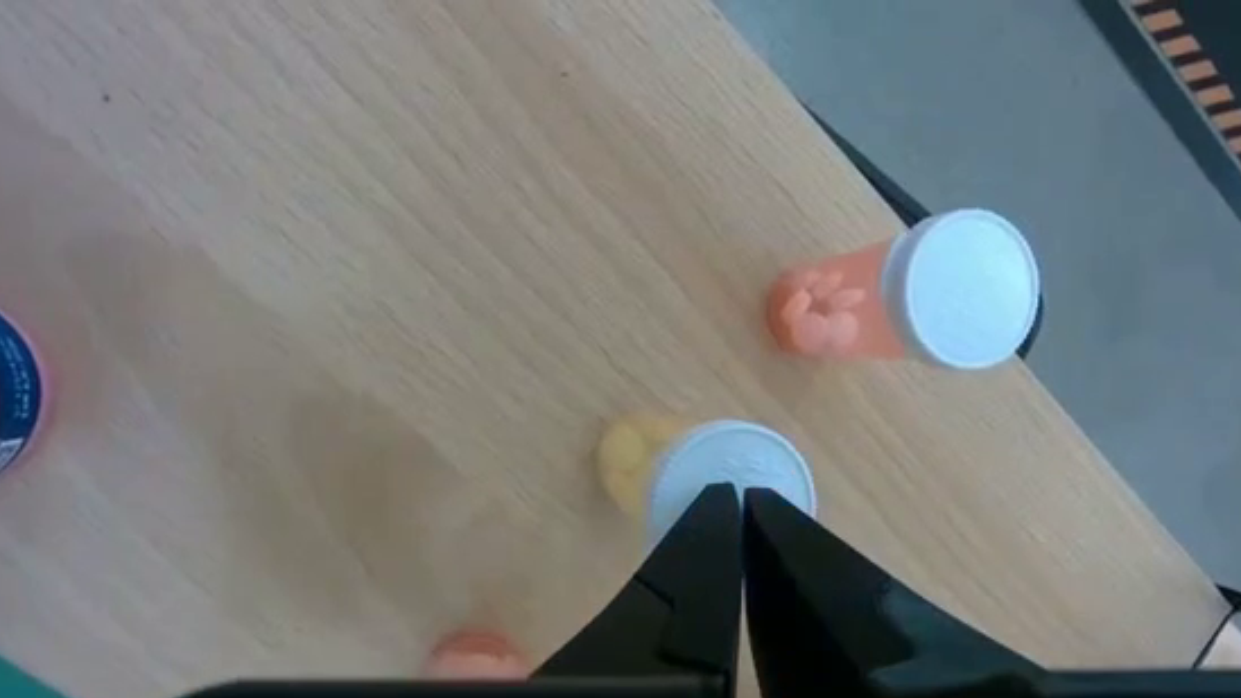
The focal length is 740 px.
Determine the physical width of the pink bottle near column 925, row 297. (in m)
~0.020 meters
